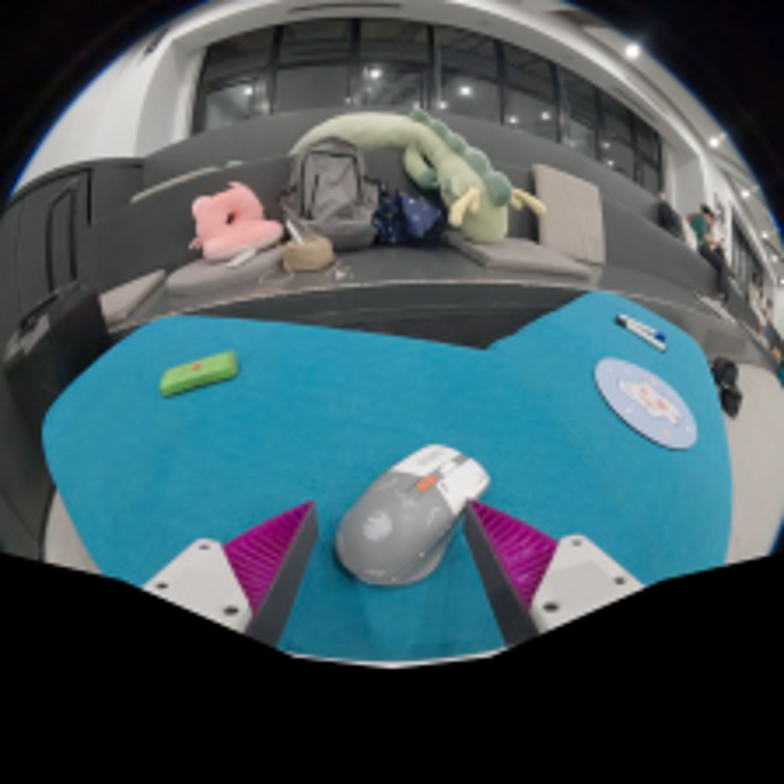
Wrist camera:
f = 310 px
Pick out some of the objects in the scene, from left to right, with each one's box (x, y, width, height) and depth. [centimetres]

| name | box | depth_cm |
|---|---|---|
| green box | [161, 350, 77, 46] | 33.2 |
| beige seat cushion | [164, 245, 120, 49] | 68.0 |
| pink plush pillow | [189, 182, 95, 80] | 87.4 |
| gray backpack | [280, 136, 98, 116] | 84.7 |
| tan woven hat | [284, 234, 52, 39] | 75.9 |
| green dinosaur plush toy | [290, 108, 256, 134] | 80.1 |
| gray computer mouse | [336, 444, 154, 140] | 14.8 |
| dark blue bag | [374, 186, 70, 59] | 95.8 |
| beige seat cushion | [444, 231, 148, 45] | 91.6 |
| beige seat cushion | [532, 164, 74, 102] | 112.0 |
| blue and white marker | [616, 315, 49, 35] | 51.5 |

